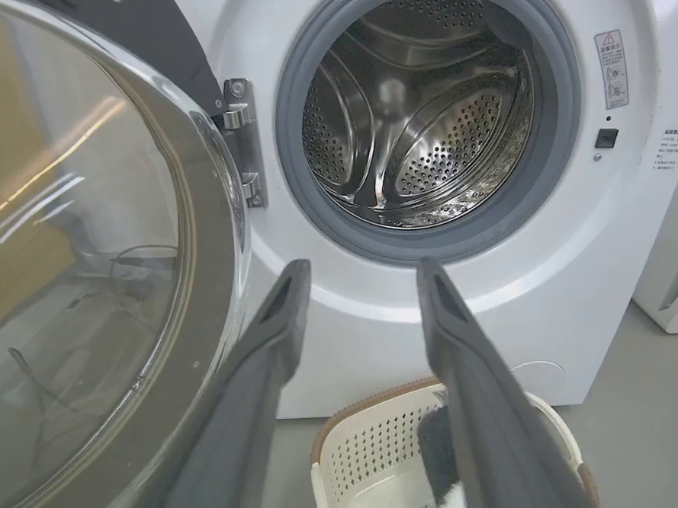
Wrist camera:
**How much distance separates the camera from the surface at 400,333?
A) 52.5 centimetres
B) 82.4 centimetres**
A

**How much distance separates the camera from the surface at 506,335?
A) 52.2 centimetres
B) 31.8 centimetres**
A

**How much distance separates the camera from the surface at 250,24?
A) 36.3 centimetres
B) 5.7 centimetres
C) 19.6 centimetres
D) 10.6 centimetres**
A

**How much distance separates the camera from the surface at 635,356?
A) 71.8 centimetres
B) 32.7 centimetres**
A

